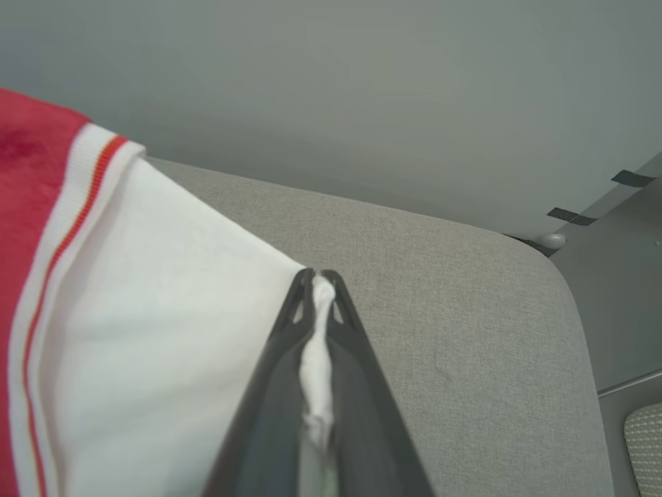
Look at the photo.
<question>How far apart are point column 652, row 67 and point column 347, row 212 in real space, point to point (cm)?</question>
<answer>32.7</answer>
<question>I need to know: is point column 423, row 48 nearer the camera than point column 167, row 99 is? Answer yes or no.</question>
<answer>yes</answer>
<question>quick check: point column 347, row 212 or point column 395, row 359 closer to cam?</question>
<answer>point column 395, row 359</answer>
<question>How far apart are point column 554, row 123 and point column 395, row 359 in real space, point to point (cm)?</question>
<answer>33.5</answer>
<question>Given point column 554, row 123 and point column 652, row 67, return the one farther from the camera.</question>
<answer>point column 554, row 123</answer>
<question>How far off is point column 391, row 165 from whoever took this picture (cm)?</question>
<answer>51.2</answer>
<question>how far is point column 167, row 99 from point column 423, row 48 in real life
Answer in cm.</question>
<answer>36.4</answer>
